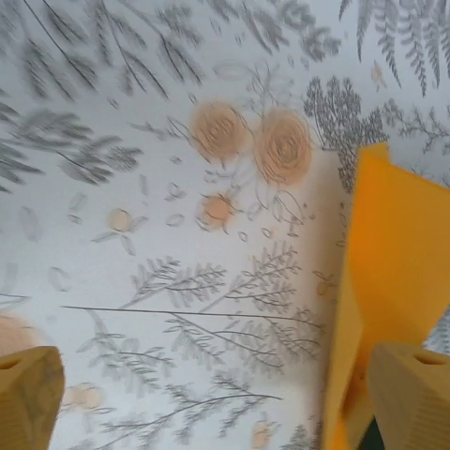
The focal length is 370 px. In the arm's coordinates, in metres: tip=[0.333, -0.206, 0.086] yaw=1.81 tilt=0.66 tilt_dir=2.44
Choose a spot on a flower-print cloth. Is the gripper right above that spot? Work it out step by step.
Flower-print cloth: at (132, 171)
Spot straight below the gripper: (119, 297)
Gap right in the image: about 0.008 m
Gap up in the image: about 0.054 m
Image right, in the arm's axes = (cos(yaw), sin(yaw)) = (cos(1.81), sin(1.81)) = (-0.237, 0.972)
Image up, in the arm's axes = (-sin(yaw), cos(yaw)) = (-0.972, -0.237)
Move = gap right * image right + gap up * image up = 0.008 * (-0.237, 0.972) + 0.054 * (-0.972, -0.237) = (-0.054, -0.005) m
New position = tip + move = (0.333, -0.206) + (-0.054, -0.005) = (0.279, -0.211) m
Length of the move = sqrt((-0.054)^2 + (-0.005)^2) = 0.054 m
Lined up (within 0.02 m)? 0.054 >= 0.02, so no
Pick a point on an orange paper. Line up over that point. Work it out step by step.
Orange paper: at (420, 236)
Spot straight below the gripper: (119, 297)
Gap right in the image: about 0.134 m
Gap up in the image: about 0.020 m
Image right, in the arm's axes = (cos(yaw), sin(yaw)) = (cos(1.81), sin(1.81)) = (-0.237, 0.972)
Image up, in the arm's axes = (-sin(yaw), cos(yaw)) = (-0.972, -0.237)
Move = gap right * image right + gap up * image up = 0.134 * (-0.237, 0.972) + 0.020 * (-0.972, -0.237) = (-0.051, 0.126) m
New position = tip + move = (0.333, -0.206) + (-0.051, 0.126) = (0.282, -0.080) m
Length of the move = sqrt((-0.051)^2 + 0.126^2) = 0.136 m
Already lined up (within 0.02 m)? 0.136 >= 0.02, so no
